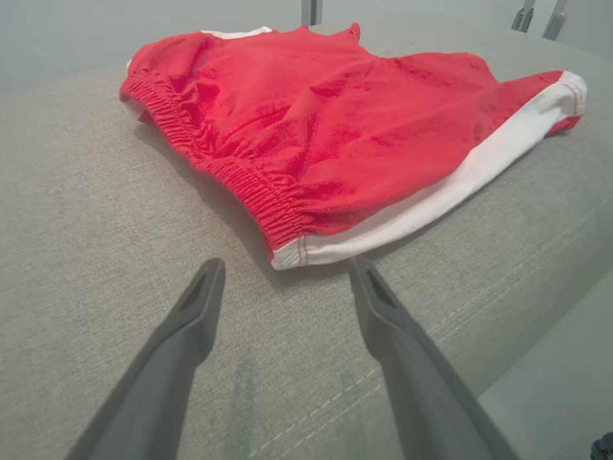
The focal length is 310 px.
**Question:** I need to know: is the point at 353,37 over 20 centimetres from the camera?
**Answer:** Yes.

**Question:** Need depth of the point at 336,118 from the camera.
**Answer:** About 22.8 centimetres.

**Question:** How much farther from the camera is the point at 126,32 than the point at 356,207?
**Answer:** About 45.4 centimetres.

